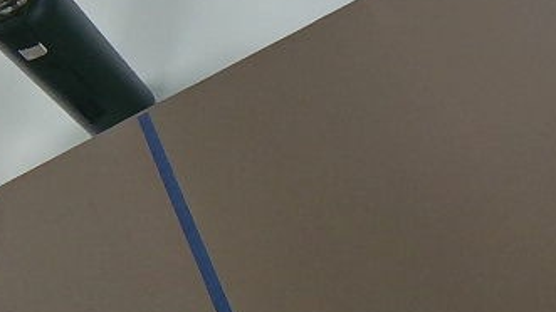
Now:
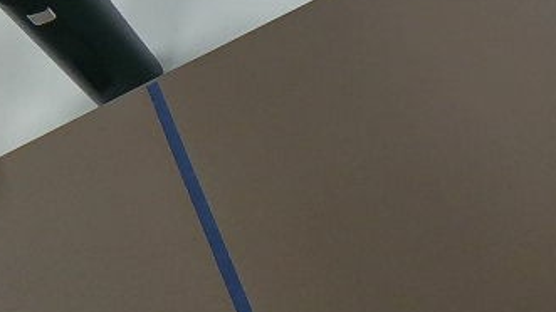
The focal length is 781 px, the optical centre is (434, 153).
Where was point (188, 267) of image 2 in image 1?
[180, 295]
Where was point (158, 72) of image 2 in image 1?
[150, 102]
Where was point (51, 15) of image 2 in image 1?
[42, 50]
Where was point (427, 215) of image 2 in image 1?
[414, 239]
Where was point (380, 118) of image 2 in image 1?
[367, 144]
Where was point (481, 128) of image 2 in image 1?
[466, 152]
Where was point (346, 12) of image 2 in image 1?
[333, 40]
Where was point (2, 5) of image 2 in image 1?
out of view
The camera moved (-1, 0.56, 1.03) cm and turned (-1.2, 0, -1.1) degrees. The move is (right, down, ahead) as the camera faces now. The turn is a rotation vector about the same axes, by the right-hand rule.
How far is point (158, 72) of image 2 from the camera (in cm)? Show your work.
Match in image 1: (150, 102)
Lens distortion: small
Without the rotation = (150, 102) rotated by (1.2, 0, 1.1) degrees = (151, 80)
Parallax in y = 80 - 72 = 8 px, too small to triangulate
Estimated depth ~ 75.0 cm
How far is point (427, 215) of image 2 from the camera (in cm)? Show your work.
Match in image 1: (414, 239)
Lens distortion: small
Without the rotation = (414, 239) rotated by (1.2, 0, 1.1) degrees = (413, 222)
Parallax in x = 413 - 427 = -14 px
Pixels from centre = 413 - 434 = -21 px
Depth = (focal length * move right - pixels from centre * move ahead) / parallax = (781 * (-1) - (-21) * 1.03) / (-14) = (-781 - (-21.63)) / (-14) = -759.37 / (-14) = 54.2 cm
